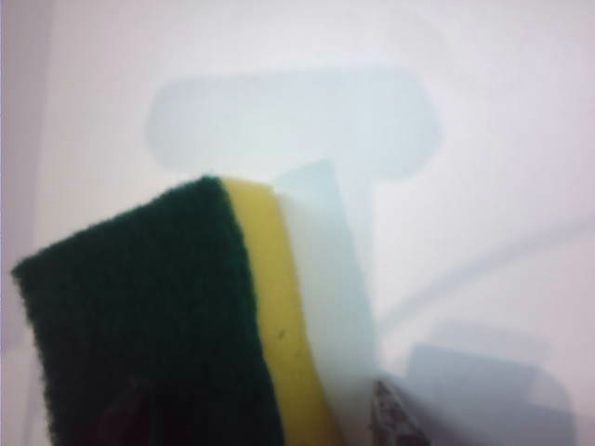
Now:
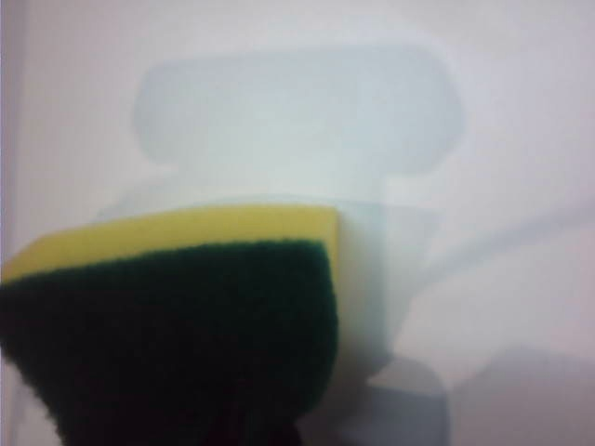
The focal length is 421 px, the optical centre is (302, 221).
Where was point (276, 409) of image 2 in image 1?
on the gripper
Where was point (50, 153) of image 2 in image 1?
[92, 184]
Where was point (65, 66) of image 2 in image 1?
[109, 108]
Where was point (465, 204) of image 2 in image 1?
[458, 239]
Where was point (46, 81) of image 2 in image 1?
[90, 120]
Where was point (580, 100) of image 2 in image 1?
[554, 155]
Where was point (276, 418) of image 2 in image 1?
on the gripper
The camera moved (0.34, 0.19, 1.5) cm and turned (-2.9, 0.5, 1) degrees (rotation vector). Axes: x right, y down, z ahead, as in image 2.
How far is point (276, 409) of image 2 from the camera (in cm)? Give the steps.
In image 1: it moves with the camera, so can't triangulate
Depth ≈ 8.6 cm
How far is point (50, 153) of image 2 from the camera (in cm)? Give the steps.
In image 1: (92, 184)
Lens distortion: small
Without the rotation = (92, 184) rotated by (2.9, -0.5, -1) degrees = (85, 166)
Parallax in x = 85 - 50 = 35 px
Pixels from centre = 85 - 302 = -217 px
Depth = (focal length · move right - pixels from centre · move ahead) / parallax = (421 · 0.34 - (-217) · 1.5) / 35 = (143.14 - (-325.5)) / 35 = 468.64 / 35 = 13.4 cm
